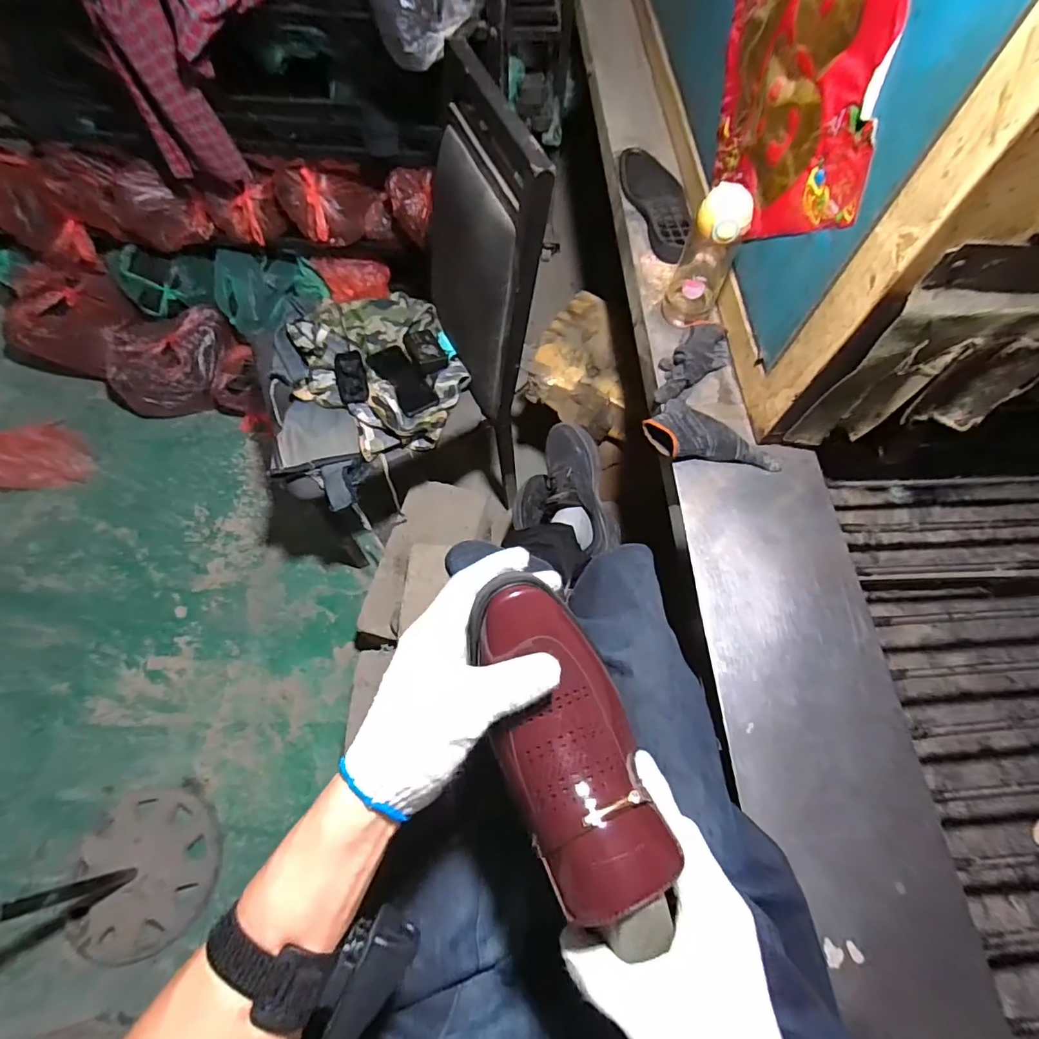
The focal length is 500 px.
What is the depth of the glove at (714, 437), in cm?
71.0
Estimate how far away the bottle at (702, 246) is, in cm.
72.1
